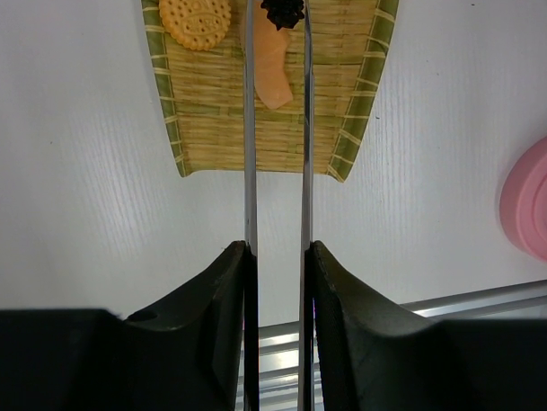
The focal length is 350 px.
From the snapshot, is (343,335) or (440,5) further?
(440,5)

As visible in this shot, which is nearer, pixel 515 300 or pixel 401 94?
pixel 401 94

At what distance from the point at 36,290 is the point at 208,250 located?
0.526ft

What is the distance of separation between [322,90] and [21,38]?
0.735 ft

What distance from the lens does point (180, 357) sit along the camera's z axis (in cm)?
5.7

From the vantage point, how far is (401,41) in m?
0.268

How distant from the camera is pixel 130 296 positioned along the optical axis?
12.58 inches

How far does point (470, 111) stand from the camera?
11.27 inches

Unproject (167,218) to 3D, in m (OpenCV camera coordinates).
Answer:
(-0.090, 0.011, 0.300)

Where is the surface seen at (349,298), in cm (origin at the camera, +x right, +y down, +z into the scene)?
(1.9, 2.3, 8.8)

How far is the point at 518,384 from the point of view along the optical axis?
2.9 centimetres

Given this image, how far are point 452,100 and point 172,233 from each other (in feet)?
0.850

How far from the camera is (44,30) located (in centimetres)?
25.3

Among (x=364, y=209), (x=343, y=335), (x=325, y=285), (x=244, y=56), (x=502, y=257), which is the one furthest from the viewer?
(x=502, y=257)

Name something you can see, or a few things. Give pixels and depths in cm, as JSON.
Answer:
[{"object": "round biscuit", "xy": [196, 15], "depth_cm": 23.0}, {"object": "yellow woven tray", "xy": [165, 88], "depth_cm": 23.8}, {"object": "pale orange strip", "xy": [271, 74], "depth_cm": 24.9}]

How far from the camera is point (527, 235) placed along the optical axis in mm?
303

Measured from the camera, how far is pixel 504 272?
33.3cm

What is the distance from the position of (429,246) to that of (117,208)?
0.279 m
